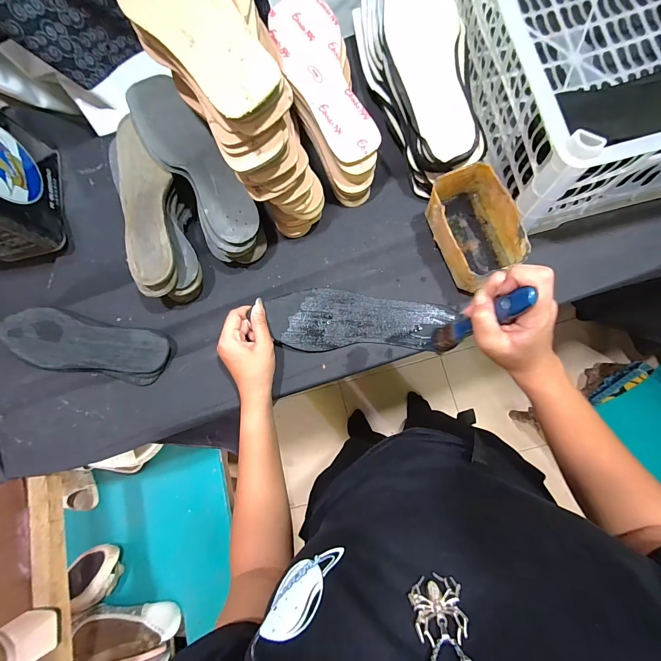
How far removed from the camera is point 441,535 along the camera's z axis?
0.703 feet

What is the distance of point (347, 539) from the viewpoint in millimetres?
226

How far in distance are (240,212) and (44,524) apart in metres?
0.496

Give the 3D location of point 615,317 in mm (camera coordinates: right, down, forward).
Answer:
(872, -38, 982)

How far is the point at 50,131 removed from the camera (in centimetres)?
59.1

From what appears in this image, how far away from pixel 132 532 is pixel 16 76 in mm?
861

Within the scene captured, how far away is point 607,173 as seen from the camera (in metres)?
0.316

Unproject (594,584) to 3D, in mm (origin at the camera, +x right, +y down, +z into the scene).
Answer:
(134, 129, 161)

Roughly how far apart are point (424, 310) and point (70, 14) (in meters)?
0.663

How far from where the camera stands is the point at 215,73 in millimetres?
271

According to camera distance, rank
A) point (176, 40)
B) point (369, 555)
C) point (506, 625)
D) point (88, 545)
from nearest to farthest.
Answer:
1. point (506, 625)
2. point (369, 555)
3. point (176, 40)
4. point (88, 545)

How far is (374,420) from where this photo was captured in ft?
4.076

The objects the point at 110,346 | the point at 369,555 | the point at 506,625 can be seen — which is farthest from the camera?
the point at 110,346

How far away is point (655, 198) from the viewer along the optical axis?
393mm

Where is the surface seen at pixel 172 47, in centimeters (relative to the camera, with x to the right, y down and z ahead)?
(-13.2, -23.8, 28.2)

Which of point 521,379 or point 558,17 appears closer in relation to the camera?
point 521,379

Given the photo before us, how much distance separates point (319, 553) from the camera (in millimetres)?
221

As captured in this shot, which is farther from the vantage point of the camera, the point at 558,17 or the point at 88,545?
the point at 88,545

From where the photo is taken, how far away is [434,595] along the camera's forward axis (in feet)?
0.590

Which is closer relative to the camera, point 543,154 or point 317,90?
point 543,154

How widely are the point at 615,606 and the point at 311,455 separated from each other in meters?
1.183

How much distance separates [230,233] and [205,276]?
92 millimetres

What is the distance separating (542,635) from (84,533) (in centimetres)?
84.9
